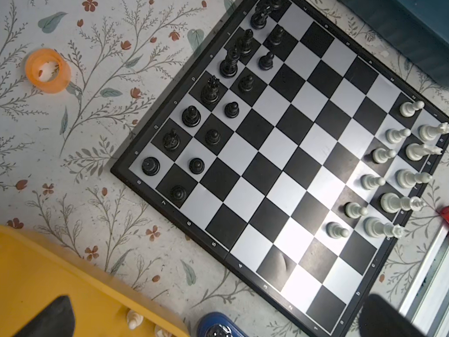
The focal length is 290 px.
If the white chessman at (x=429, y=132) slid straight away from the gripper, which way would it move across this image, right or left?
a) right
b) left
a) right

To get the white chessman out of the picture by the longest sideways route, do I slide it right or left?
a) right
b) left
b) left

